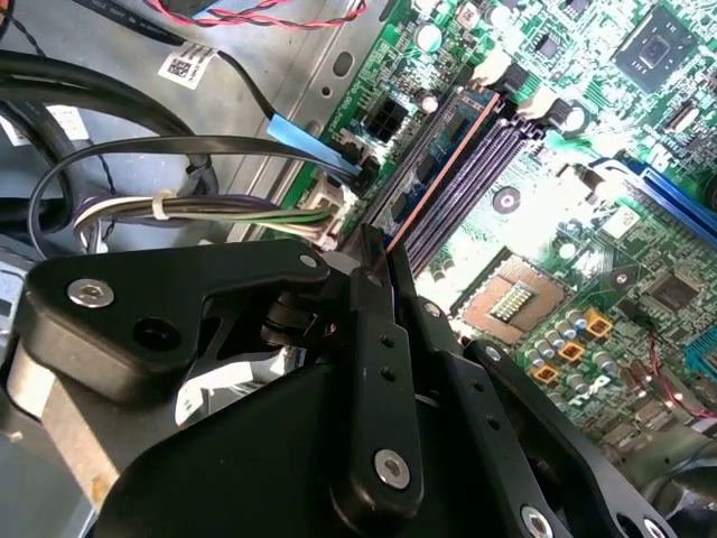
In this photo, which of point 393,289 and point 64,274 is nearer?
point 64,274

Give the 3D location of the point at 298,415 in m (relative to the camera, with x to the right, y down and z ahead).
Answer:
(-0.010, 0.024, 0.074)

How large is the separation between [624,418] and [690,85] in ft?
0.616

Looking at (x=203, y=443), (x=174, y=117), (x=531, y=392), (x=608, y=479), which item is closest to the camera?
(x=203, y=443)

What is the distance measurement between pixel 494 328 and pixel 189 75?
0.173 m

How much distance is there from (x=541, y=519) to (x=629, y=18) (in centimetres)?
16.8

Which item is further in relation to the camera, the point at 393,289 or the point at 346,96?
the point at 346,96

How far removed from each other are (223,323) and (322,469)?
0.131 feet

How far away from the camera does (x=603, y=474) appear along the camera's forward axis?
0.282 feet

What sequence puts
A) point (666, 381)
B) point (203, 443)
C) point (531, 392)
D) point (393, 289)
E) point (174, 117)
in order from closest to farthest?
point (203, 443), point (531, 392), point (393, 289), point (174, 117), point (666, 381)

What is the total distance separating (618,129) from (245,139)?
0.472 ft

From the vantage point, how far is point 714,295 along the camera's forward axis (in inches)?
8.63

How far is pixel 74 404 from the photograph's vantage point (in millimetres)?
63

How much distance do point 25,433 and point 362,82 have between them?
14.2 cm

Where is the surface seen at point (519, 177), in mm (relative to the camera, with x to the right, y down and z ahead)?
(67, -37, 182)

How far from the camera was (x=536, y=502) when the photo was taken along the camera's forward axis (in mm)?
67

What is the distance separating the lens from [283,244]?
112mm

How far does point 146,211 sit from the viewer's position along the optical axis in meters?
0.124

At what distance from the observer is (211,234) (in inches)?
7.93

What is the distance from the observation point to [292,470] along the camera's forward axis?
0.064 meters

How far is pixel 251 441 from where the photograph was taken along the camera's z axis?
6.5 cm

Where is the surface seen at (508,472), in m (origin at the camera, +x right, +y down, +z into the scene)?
(0.024, 0.032, 0.070)

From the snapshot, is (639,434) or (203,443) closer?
(203,443)
